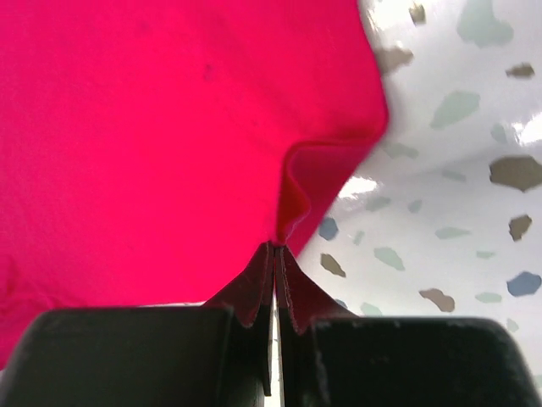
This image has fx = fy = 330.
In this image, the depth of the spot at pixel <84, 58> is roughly 225 mm.
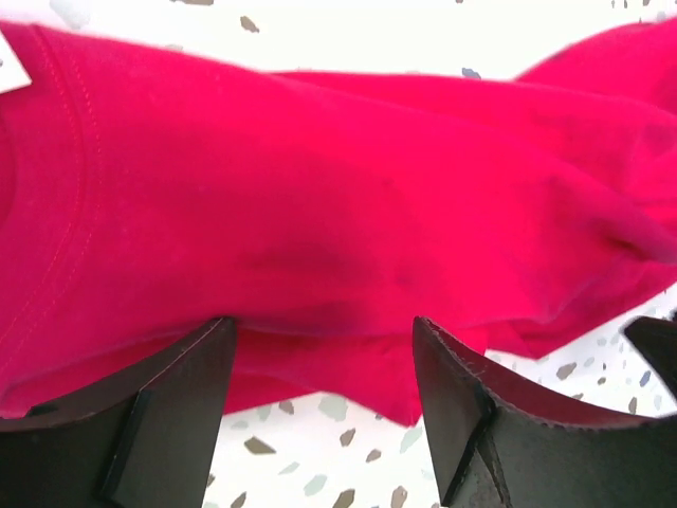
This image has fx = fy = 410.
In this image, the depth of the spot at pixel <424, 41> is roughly 205 mm.
